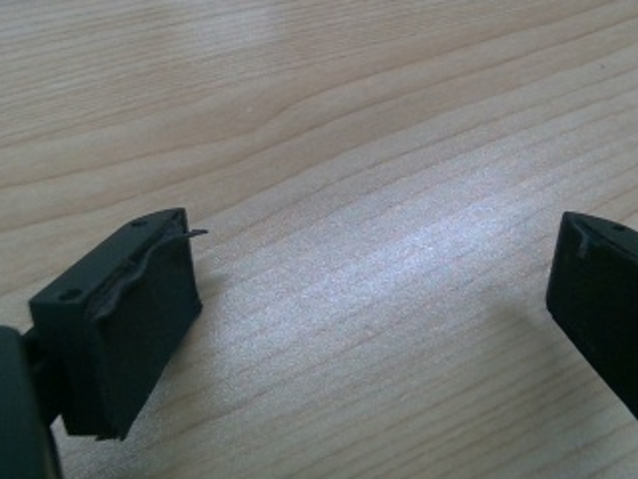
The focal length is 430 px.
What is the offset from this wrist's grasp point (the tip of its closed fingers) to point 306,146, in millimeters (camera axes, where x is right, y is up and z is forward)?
(-20, 28, 13)

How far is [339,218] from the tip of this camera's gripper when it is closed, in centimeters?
1.4

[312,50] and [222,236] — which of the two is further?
[312,50]

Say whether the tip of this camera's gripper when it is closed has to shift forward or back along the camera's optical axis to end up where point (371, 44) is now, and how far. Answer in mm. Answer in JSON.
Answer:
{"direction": "forward", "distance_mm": 31}

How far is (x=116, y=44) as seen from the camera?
13.8 centimetres

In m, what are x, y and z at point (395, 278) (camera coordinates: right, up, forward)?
(0.019, -0.010, 0.108)

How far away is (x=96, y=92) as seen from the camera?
0.425 feet

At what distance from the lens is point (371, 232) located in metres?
0.113

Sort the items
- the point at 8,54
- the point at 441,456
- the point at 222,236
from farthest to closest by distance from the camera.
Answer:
the point at 8,54 → the point at 222,236 → the point at 441,456

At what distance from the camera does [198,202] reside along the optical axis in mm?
115

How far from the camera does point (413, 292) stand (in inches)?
4.21

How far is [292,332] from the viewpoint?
102 millimetres

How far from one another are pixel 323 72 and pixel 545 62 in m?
0.076

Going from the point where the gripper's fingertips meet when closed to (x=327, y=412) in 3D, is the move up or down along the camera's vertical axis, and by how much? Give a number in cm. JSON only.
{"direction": "down", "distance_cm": 3.6}

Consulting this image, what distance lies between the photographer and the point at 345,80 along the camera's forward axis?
13.5 centimetres

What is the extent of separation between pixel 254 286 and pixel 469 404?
57 mm

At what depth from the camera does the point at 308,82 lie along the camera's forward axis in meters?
0.134

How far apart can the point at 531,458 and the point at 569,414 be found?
1.4 cm

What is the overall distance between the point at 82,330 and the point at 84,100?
3.56 inches

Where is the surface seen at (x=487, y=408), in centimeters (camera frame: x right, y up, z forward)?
(3.8, -3.8, 9.6)

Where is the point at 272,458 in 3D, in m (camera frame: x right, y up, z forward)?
(-0.010, -0.045, 0.090)

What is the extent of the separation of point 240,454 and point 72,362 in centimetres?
4.2

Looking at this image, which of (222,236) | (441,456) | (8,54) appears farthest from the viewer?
(8,54)

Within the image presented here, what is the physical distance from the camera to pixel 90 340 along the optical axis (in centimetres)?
6.4

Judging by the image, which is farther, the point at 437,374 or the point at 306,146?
the point at 306,146

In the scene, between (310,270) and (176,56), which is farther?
(176,56)

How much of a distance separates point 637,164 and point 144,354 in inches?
5.62
